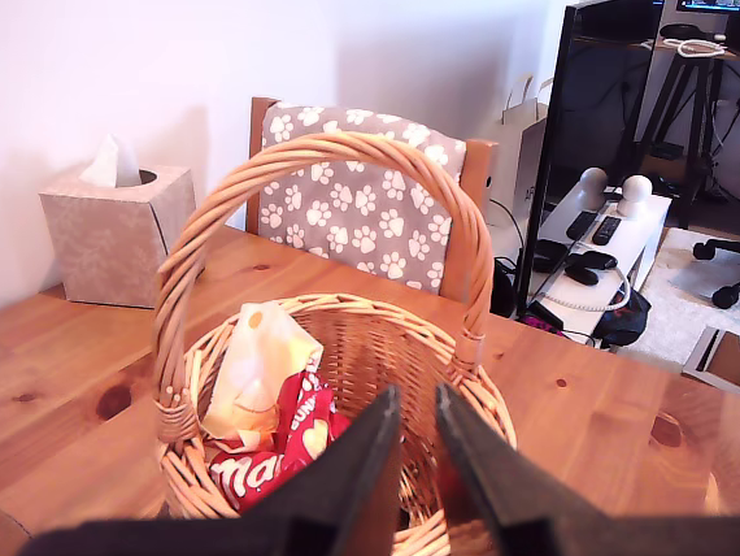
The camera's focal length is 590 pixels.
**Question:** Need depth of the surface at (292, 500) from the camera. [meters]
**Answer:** 0.085 m

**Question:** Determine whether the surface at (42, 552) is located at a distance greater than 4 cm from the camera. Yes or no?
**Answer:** yes

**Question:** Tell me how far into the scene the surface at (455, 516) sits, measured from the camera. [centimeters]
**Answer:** 10.4 cm

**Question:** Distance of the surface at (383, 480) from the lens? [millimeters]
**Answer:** 105 mm

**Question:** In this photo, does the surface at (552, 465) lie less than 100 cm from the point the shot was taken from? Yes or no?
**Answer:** yes

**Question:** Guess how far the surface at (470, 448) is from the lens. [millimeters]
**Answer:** 98 mm

